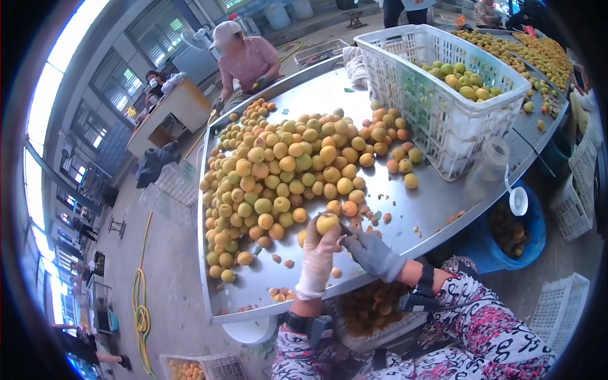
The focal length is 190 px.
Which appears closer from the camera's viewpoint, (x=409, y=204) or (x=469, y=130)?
(x=469, y=130)

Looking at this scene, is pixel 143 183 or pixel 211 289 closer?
pixel 211 289

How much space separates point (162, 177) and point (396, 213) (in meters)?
1.420

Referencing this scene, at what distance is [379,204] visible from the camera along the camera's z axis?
500 mm

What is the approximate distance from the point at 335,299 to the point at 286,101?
90.9 cm

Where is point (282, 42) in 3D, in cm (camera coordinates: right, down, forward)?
(-51.0, -238.8, 240.8)

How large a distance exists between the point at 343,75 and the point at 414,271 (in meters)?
0.899

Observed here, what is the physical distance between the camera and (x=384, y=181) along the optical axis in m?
0.534

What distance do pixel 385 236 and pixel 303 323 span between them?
28.5 cm

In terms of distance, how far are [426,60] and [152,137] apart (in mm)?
2744

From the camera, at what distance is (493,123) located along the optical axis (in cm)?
28.3

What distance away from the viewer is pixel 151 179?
812mm

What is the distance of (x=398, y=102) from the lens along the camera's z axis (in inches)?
20.77

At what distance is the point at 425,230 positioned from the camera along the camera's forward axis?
1.381 ft

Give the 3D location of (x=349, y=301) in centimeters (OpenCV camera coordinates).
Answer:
(13.3, 42.0, 64.7)

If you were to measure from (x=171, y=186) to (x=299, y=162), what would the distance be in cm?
116.2

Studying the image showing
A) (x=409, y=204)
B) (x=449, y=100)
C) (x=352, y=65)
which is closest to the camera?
(x=449, y=100)

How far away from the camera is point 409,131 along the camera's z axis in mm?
545

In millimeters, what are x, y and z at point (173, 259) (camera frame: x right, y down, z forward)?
(-1095, 531, 1140)

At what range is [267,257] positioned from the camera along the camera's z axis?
0.546 meters

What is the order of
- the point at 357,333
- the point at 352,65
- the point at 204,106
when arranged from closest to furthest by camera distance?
1. the point at 357,333
2. the point at 352,65
3. the point at 204,106

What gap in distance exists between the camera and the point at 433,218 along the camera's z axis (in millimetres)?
429

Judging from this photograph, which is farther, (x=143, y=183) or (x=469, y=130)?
(x=143, y=183)
